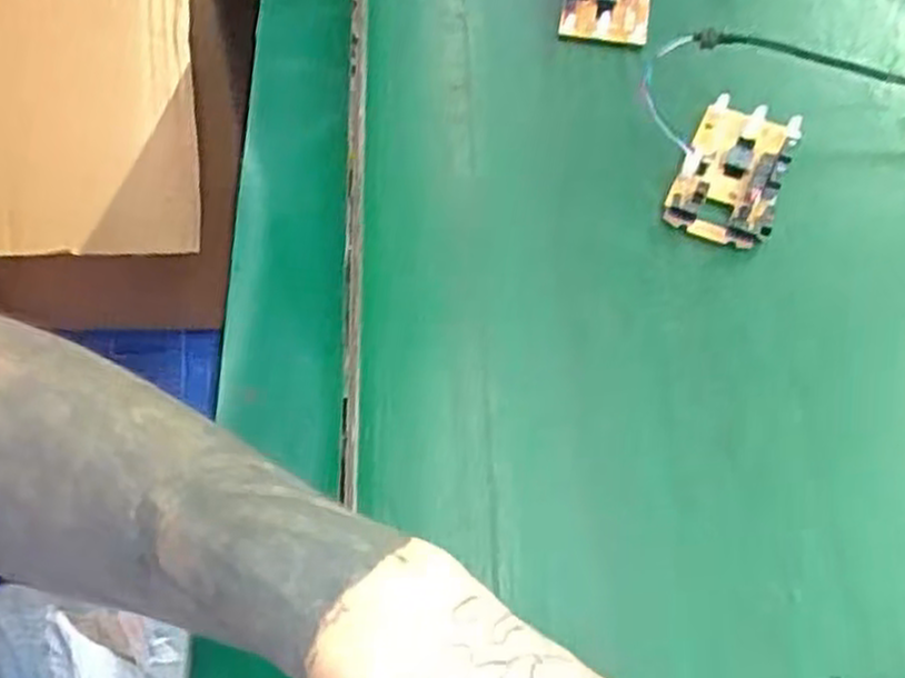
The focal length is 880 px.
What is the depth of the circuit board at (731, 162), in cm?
40.8
